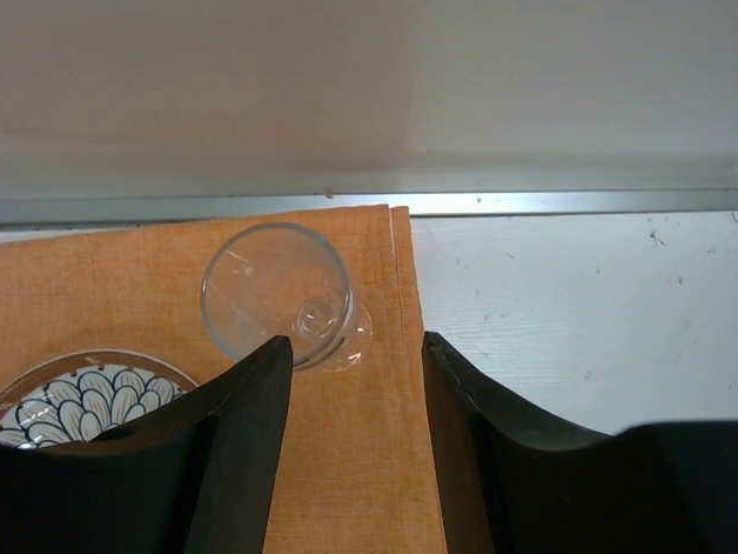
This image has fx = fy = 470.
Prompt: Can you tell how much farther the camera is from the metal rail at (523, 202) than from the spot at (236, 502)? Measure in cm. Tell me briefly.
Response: About 32.4 cm further away.

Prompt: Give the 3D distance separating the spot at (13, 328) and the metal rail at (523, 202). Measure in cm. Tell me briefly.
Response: About 43.3 cm apart.

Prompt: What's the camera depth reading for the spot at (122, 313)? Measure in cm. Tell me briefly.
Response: 36.8 cm or so.

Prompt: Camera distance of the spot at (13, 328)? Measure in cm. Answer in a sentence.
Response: It's roughly 36.2 cm from the lens.

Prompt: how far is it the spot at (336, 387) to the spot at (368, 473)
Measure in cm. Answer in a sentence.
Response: That's roughly 6.8 cm.

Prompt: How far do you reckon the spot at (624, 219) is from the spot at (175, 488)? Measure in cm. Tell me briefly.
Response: Best guess: 44.0 cm.

